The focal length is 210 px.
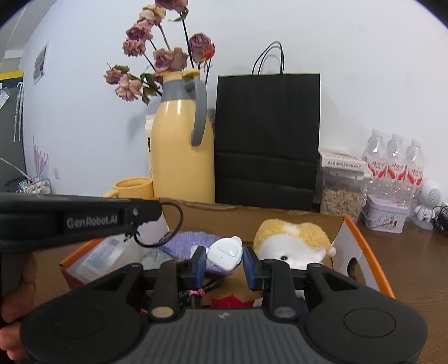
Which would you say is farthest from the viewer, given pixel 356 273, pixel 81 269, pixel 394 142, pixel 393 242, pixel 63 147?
pixel 63 147

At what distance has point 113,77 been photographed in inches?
19.01

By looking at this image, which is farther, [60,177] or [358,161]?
[60,177]

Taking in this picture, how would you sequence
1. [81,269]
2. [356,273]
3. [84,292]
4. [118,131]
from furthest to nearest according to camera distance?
[118,131], [356,273], [81,269], [84,292]

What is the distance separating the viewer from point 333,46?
383mm

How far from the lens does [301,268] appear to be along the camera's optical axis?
16.6 centimetres

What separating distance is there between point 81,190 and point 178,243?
1.082 m

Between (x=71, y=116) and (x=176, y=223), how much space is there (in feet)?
3.617

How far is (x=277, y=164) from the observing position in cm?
45.7

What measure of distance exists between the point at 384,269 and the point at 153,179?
49.0 centimetres

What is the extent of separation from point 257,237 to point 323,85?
460 mm

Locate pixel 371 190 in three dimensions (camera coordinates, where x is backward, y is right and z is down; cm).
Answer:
(-42.8, 36.9, -2.8)

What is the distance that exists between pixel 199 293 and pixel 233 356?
0.198 meters

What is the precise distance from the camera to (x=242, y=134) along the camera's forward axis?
47.4cm

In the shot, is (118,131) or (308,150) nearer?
(308,150)

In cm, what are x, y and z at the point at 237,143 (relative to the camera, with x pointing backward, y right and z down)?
(-48.5, 3.0, -14.0)

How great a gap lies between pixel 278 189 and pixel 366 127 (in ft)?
0.992

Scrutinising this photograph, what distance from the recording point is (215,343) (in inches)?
1.73

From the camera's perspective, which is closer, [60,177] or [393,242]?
[393,242]

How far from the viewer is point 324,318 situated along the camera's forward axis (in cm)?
4.9

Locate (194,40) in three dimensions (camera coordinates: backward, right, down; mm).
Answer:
(-356, -69, -359)

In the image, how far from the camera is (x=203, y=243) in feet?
1.061

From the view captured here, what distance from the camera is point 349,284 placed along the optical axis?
0.224 ft
